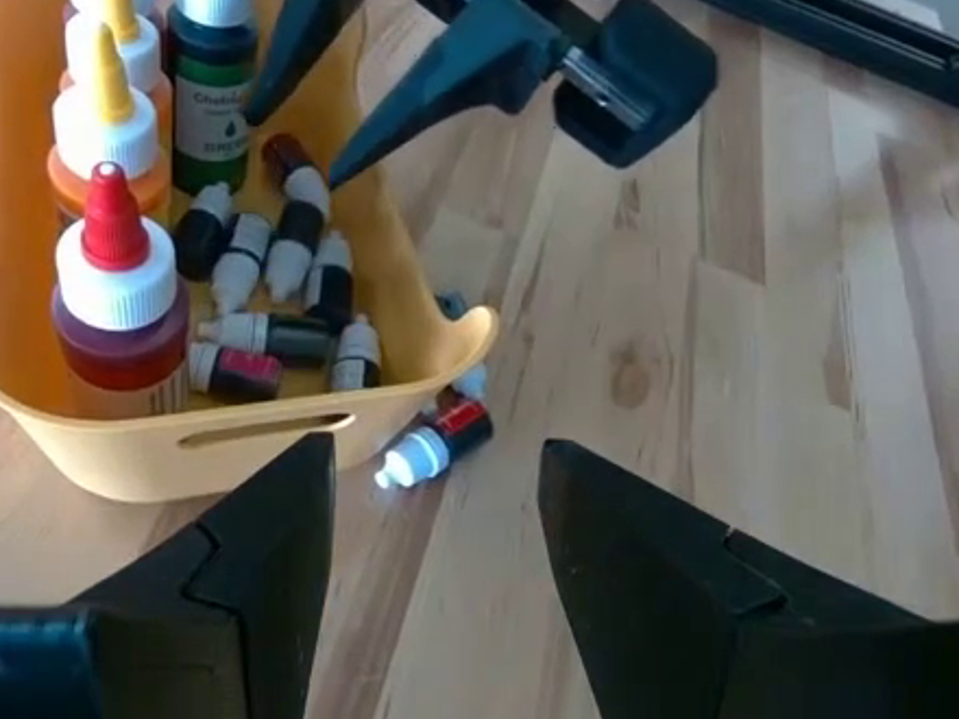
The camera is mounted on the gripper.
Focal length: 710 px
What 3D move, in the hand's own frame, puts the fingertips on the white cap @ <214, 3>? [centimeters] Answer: left: 6.9, up: 8.5 and forward: 16.9
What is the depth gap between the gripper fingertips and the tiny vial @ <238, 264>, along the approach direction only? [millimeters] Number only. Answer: 173
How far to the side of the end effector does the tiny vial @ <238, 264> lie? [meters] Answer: left: 0.068
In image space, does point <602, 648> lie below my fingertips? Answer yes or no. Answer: yes
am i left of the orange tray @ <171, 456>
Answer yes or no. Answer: no
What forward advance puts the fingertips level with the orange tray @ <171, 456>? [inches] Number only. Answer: 2.7
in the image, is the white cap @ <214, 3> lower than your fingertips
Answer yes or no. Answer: no
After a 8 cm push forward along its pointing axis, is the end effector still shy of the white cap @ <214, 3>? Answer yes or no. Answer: yes
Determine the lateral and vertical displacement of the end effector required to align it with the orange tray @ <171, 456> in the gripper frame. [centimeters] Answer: left: 6.7 and down: 3.5
